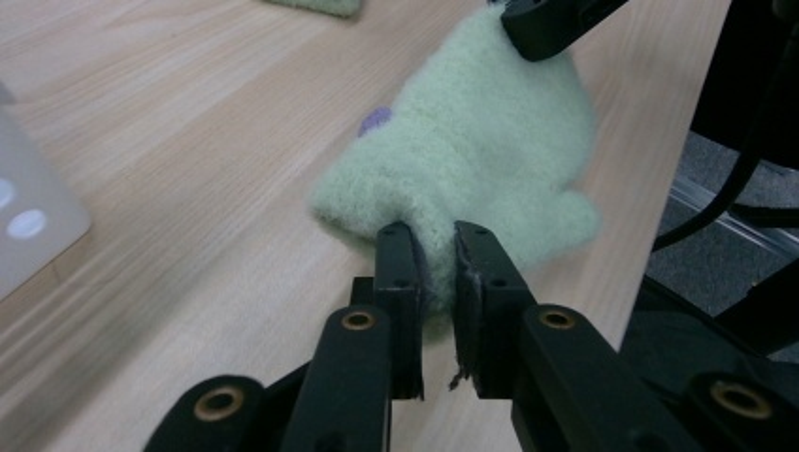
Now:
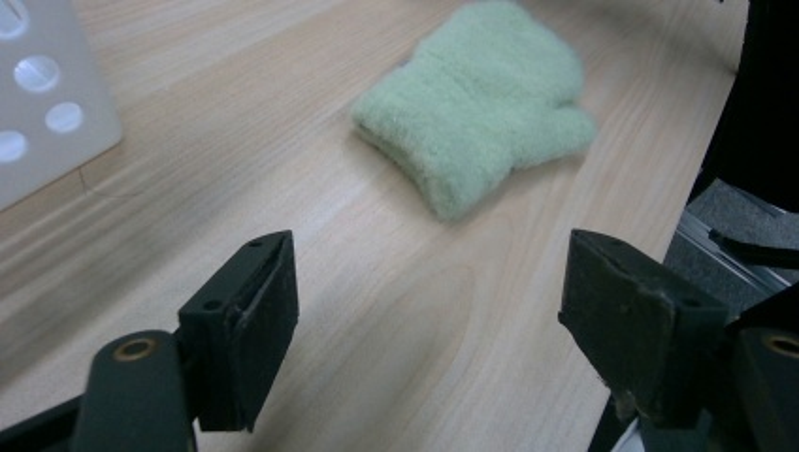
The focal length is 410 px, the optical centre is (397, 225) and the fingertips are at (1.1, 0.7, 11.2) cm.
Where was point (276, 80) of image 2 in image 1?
[239, 139]
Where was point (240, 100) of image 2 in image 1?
[204, 167]
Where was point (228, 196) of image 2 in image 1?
[200, 270]
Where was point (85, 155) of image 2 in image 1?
[55, 250]
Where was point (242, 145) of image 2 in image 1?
[209, 214]
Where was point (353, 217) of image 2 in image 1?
[325, 272]
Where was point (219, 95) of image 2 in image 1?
[183, 164]
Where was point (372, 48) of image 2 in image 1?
[333, 90]
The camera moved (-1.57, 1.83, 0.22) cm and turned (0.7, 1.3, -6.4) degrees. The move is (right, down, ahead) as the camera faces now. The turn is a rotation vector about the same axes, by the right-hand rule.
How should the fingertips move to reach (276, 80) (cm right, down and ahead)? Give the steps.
Same point in image 1: (239, 139)
Lens distortion: small
With the camera's turn undone = (239, 139) rotated by (-0.7, -1.3, 6.4) degrees = (239, 126)
Disparity in y = 126 - 80 = 46 px
Pixels from centre = 126 - 225 = -99 px
Depth = (focal length * move down - pixels from centre * move ahead) / disparity = (410 * 1.83 - (-99) * 0.22) / 46 = (750.3 - (-21.78)) / 46 = 772.08 / 46 = 16.8 cm
Right of the camera = (x - centre x) * depth / focal length = (276 - 397) * 16.8 / 410 = -5.0 cm
Down from the camera = (y - centre y) * depth / focal length = (80 - 225) * 16.8 / 410 = -5.9 cm
Offset = (right, down, depth) - fingertips = (-5.0, -5.9, 16.8) - (1.1, 0.7, 11.2) = (-6.1, -6.6, 5.6) cm
Between the fingers? no
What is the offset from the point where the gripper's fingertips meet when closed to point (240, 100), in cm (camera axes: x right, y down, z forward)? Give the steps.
Same point in image 1: (204, 167)
Lens distortion: small
With the camera's turn undone = (204, 167) rotated by (-0.7, -1.3, 6.4) degrees = (200, 150)
Disparity in y = 150 - 100 = 50 px
Pixels from centre = 150 - 225 = -75 px
Depth = (focal length * move down - pixels from centre * move ahead) / disparity = (410 * 1.83 - (-75) * 0.22) / 50 = (750.3 - (-16.5)) / 50 = 766.8 / 50 = 15.3 cm
Right of the camera = (x - centre x) * depth / focal length = (240 - 397) * 15.3 / 410 = -5.9 cm
Down from the camera = (y - centre y) * depth / focal length = (100 - 225) * 15.3 / 410 = -4.7 cm
Offset = (right, down, depth) - fingertips = (-5.9, -4.7, 15.3) - (1.1, 0.7, 11.2) = (-7.0, -5.4, 4.1) cm
Between the fingers? no
